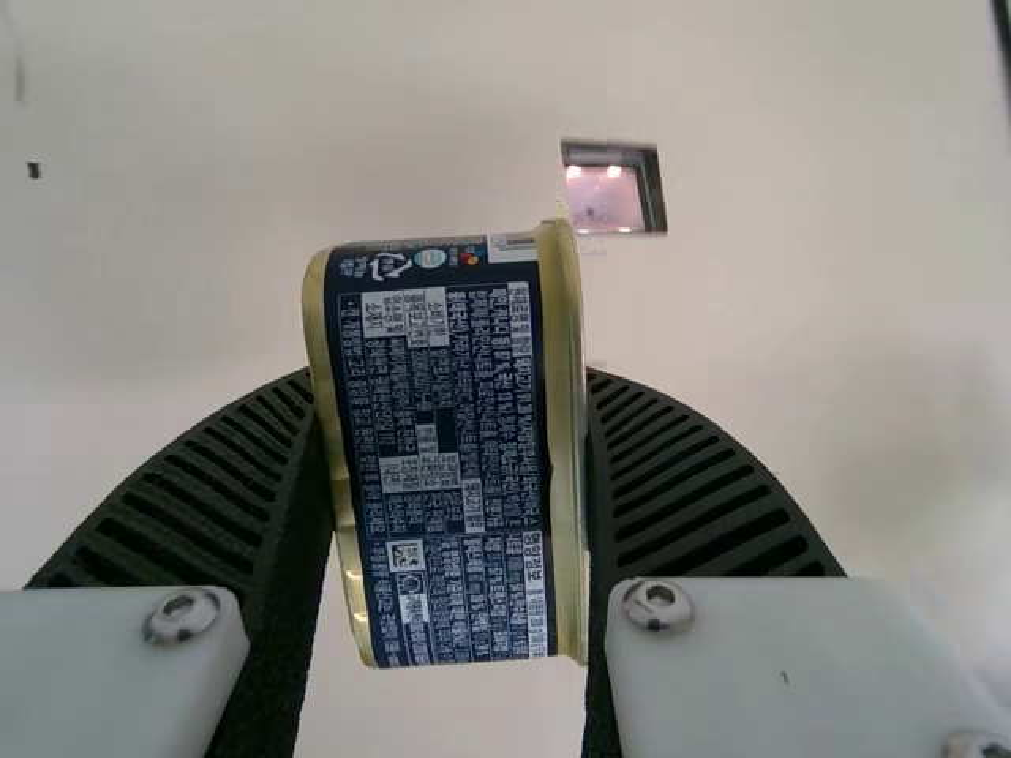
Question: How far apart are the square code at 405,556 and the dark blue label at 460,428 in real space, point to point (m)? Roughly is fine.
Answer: Straight line: 0.03 m.

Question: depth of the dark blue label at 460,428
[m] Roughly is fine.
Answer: Approximately 0.11 m.

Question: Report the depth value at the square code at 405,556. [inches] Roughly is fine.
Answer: Around 5 in.

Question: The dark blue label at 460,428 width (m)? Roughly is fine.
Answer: Maybe 0.04 m.

